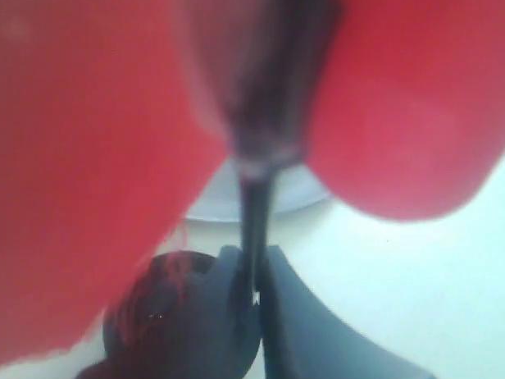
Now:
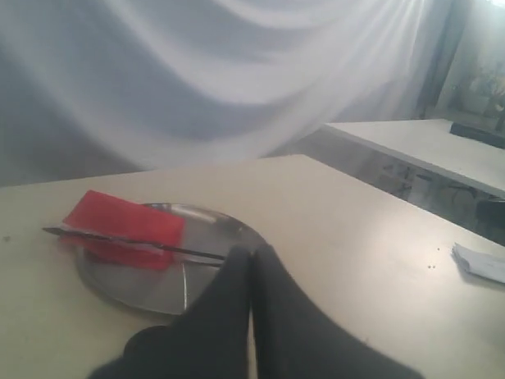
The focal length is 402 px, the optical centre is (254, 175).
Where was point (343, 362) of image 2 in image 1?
on the gripper
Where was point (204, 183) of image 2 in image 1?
out of view
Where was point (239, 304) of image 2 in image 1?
on the gripper
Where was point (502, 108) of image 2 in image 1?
out of view
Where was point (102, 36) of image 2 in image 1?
out of view
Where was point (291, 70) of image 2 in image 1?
out of view
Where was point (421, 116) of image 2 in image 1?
out of view
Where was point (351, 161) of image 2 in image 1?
out of view
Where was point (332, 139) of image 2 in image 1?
out of view
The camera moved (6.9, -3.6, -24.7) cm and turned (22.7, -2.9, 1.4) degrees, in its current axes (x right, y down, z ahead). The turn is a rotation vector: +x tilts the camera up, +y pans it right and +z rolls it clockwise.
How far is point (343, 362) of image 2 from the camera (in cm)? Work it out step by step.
Same point in image 1: it moves with the camera, so can't triangulate
Estimated depth ≈ 5.8 cm
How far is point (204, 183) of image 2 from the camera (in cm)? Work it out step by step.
Same point in image 1: out of view, so can't triangulate
Estimated depth ≈ 84.5 cm
